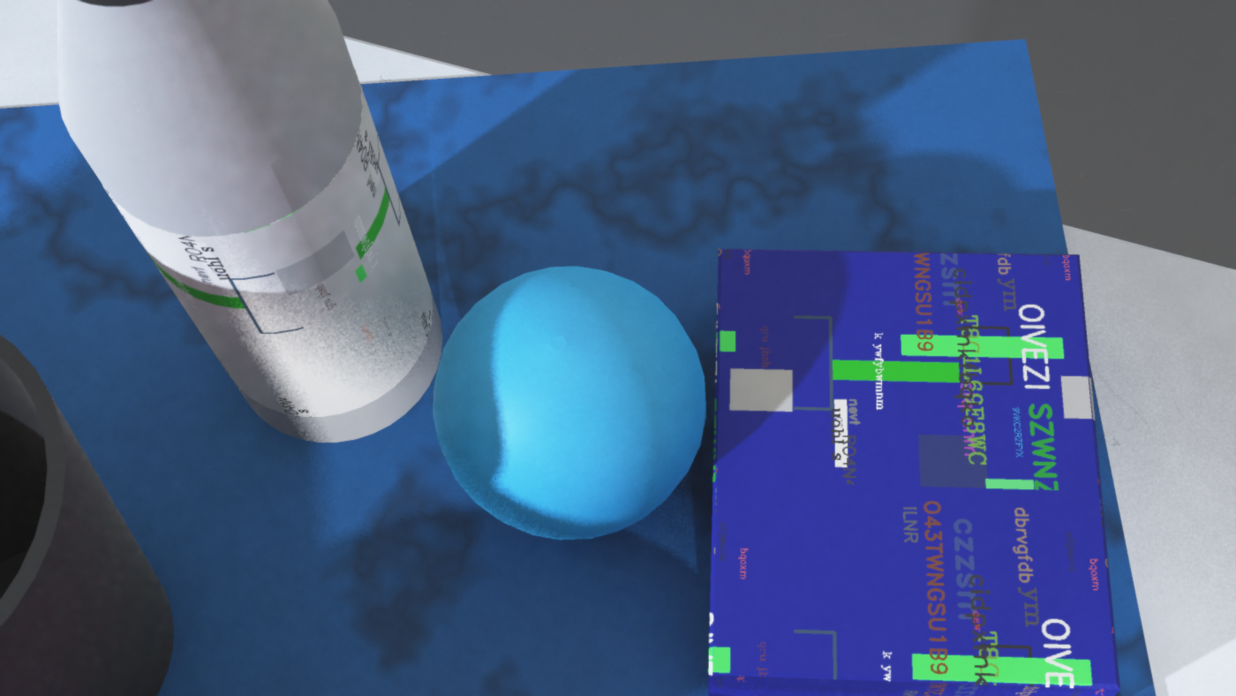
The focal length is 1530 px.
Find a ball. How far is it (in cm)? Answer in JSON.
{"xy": [569, 403], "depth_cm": 29.1}
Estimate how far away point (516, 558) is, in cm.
33.5
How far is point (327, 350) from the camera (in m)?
0.309
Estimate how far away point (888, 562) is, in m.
0.302
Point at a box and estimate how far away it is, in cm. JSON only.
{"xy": [906, 478], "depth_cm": 31.0}
